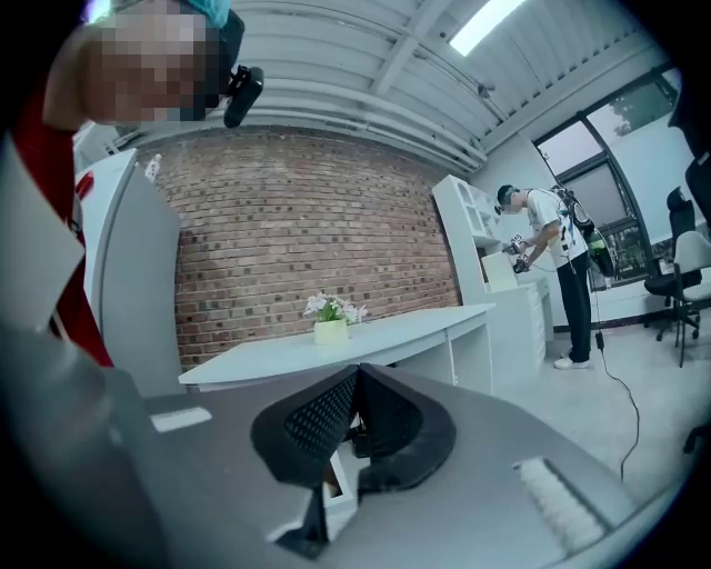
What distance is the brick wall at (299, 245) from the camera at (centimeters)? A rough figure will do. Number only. 100
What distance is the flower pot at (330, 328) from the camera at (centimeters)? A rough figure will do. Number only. 54
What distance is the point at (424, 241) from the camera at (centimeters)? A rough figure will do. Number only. 141
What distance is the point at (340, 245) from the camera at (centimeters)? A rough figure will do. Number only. 110
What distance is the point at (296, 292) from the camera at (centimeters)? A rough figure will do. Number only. 94
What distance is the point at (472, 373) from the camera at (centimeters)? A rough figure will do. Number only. 74
